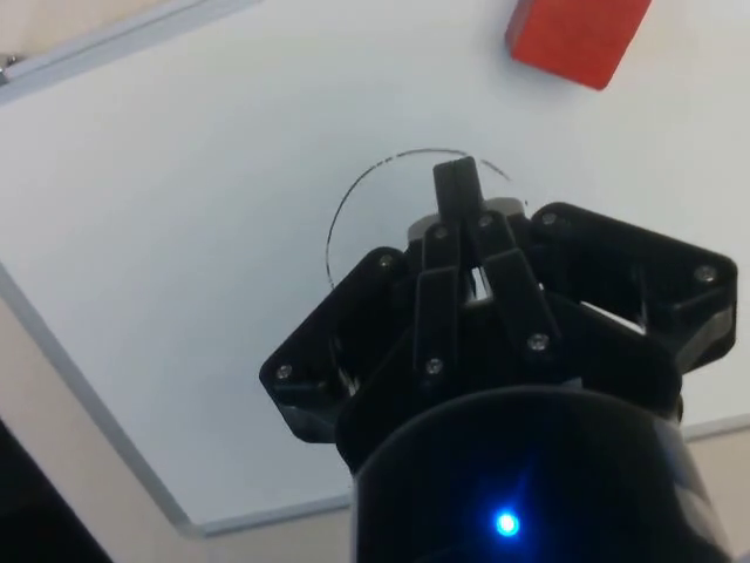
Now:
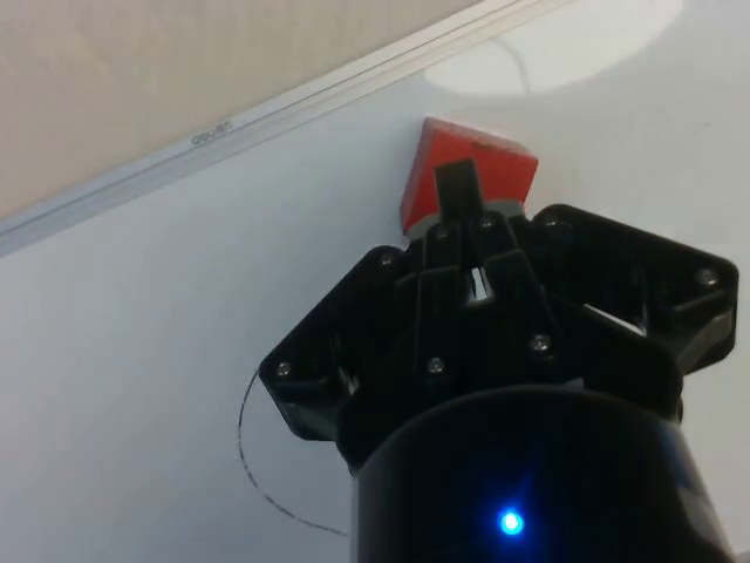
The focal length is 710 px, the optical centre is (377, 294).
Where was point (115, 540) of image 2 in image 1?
[208, 339]
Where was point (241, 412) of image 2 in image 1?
[329, 231]
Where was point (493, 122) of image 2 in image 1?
out of view
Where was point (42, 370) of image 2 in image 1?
[151, 176]
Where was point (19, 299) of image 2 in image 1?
[132, 106]
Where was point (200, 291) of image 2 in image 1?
[301, 110]
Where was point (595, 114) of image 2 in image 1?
out of view
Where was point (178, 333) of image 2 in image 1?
[277, 150]
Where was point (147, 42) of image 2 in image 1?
out of view
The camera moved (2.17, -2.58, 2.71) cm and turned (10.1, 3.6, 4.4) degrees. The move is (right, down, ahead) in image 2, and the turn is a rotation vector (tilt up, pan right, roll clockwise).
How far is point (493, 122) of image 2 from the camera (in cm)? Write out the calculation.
Same point in image 1: out of view, so can't triangulate
Estimated depth ≈ 35.0 cm
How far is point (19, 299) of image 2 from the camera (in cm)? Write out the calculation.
Same point in image 1: (132, 106)
Lens distortion: small
With the camera's turn undone = (132, 106) rotated by (-10.1, -3.6, -4.4) degrees = (80, 253)
Shift in x = 80 − 19 = 61 px
Pixels from centre = 80 − 377 = -297 px
Depth = (focal length × move right − pixels from centre × move ahead) / shift = (710 × 2.17 − (-297) × 2.71) / 61 = (1540.7 − (-804.87)) / 61 = 2345.57 / 61 = 38.5 cm
